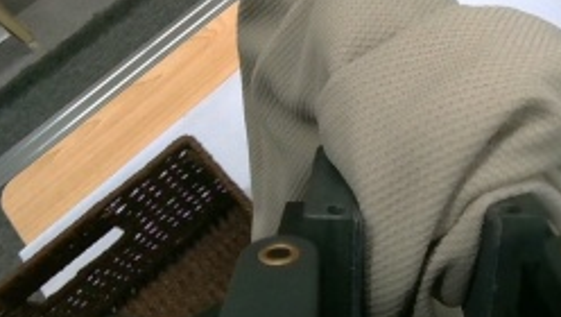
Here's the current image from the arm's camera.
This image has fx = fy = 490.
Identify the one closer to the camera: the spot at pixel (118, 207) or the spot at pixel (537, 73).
The spot at pixel (537, 73).
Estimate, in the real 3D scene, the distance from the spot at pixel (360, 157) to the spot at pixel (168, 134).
466 millimeters.
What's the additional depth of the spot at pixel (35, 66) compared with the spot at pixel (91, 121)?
892 millimeters.
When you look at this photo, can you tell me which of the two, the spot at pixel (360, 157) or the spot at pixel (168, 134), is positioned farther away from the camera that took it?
The spot at pixel (168, 134).
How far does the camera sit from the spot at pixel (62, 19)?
1526 millimeters.
